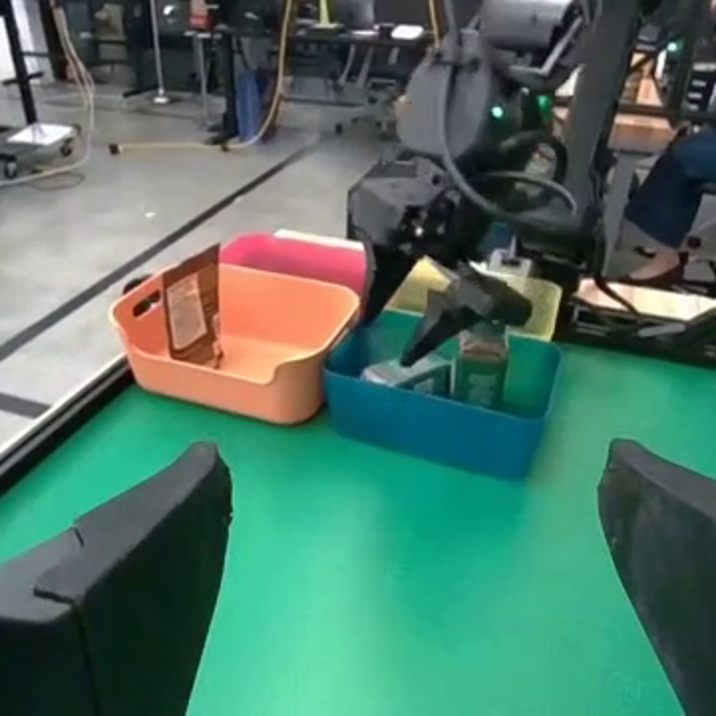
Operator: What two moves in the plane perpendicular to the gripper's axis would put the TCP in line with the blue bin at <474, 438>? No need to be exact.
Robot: right: 9 cm, then down: 18 cm
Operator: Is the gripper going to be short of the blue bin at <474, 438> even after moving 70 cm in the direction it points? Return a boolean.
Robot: false
